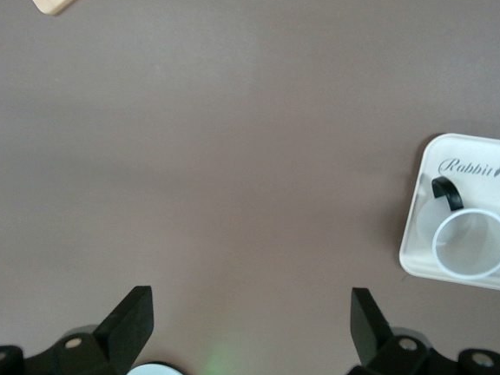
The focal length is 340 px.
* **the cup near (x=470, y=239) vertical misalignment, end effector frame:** down by 5.6 centimeters
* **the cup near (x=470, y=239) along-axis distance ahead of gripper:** 32.3 centimeters
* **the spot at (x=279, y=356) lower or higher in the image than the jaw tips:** lower
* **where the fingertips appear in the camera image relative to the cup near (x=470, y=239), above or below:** below
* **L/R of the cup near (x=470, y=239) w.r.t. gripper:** right
